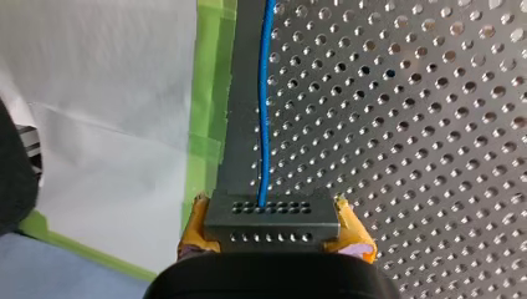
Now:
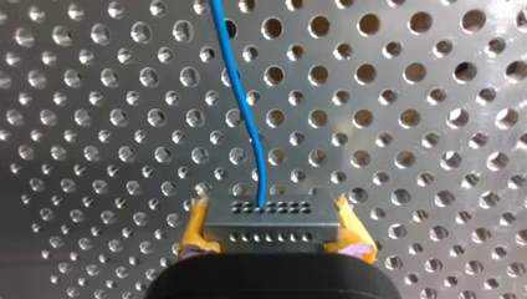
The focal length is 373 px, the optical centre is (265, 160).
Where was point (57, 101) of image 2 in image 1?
[289, 175]
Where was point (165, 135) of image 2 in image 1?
hidden
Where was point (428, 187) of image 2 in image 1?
[479, 266]
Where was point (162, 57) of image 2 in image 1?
[353, 171]
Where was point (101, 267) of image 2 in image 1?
hidden
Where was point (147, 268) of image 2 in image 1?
hidden
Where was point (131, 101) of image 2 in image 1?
[328, 185]
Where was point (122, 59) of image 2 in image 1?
[332, 166]
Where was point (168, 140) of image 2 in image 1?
hidden
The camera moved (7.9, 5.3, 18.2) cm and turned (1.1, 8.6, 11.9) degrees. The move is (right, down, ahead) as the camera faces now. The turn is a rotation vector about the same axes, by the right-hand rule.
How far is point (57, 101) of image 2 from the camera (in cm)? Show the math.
Same point in image 1: (289, 175)
Lens distortion: small
Without the rotation = (289, 175) rotated by (-1.1, -8.6, -11.9) degrees = (237, 183)
Parallax in x = 237 − 57 = 180 px
Pixels from centre = 237 − 265 = -28 px
Depth = (focal length × move right − pixels from centre × move ahead) / parallax = (373 × 7.9 − (-28) × 18.2) / 180 = (2946.7 − (-509.6)) / 180 = 3456.3 / 180 = 19.2 cm
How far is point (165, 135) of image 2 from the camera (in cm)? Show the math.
Same point in image 1: hidden, so can't triangulate
Depth by eye ≈ 19.1 cm
